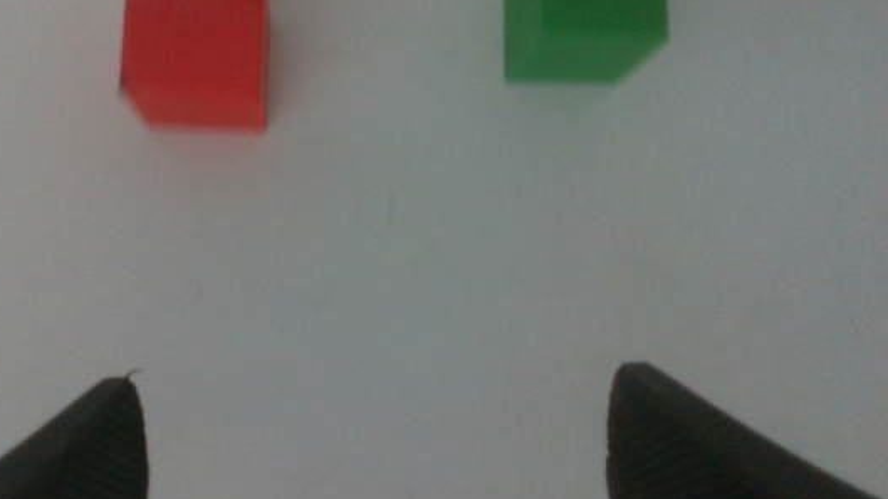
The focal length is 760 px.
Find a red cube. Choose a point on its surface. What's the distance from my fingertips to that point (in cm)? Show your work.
Where the fingertips would meet: at (383, 418), depth ≈ 11.9 cm
Red cube: at (195, 15), depth ≈ 26.8 cm
Forward = object depth - fingertip depth = 26.8 - 11.9 = 14.9 cm
Right of the fingertips ≈ -6.1 cm
Down from the fingertips ≈ -10.6 cm
Straight-line distance = sqrt(forward^2 + right^2 + down^2) = sqrt(14.9^2 + (-6.1)^2 + (-10.6)^2) = 19.3 cm
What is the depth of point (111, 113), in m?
0.313
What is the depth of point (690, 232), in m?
0.323
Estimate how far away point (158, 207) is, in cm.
31.0
